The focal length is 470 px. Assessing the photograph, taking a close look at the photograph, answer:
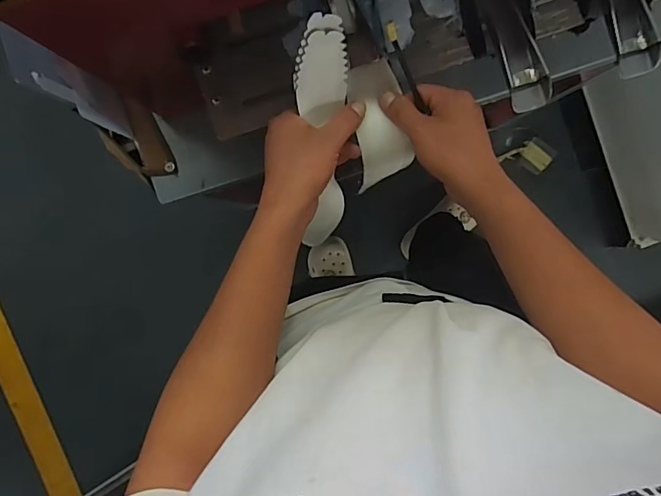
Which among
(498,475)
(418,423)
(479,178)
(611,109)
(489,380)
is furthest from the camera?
(611,109)

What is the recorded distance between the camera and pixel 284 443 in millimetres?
259

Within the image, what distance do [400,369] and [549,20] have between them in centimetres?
37.4

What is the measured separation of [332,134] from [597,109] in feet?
3.183

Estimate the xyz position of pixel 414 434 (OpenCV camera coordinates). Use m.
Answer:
(0.043, 0.096, 0.244)

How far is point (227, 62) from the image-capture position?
445 millimetres

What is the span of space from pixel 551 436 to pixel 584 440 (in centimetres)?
1.6

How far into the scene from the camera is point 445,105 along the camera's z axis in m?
0.408

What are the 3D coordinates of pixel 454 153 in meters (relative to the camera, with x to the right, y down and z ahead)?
(0.103, -0.078, 0.392)

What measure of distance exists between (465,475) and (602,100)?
112.4 cm

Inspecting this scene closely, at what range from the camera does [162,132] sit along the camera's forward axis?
1.889 ft

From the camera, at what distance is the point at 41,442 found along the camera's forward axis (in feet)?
4.193

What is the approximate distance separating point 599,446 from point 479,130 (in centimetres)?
25.4

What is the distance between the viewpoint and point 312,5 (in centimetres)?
44.2

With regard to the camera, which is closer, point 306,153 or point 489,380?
point 489,380

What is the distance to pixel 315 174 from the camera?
15.45 inches

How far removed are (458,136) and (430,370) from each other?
20.2cm

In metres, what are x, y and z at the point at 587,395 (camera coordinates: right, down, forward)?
(0.153, 0.088, 0.283)

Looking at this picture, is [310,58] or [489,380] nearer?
[489,380]

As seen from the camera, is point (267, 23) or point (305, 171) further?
point (267, 23)

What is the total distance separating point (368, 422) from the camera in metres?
0.260

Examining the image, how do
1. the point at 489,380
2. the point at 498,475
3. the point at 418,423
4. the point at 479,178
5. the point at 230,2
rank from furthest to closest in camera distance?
the point at 230,2 > the point at 479,178 > the point at 489,380 > the point at 418,423 > the point at 498,475

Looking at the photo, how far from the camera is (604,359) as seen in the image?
339 millimetres
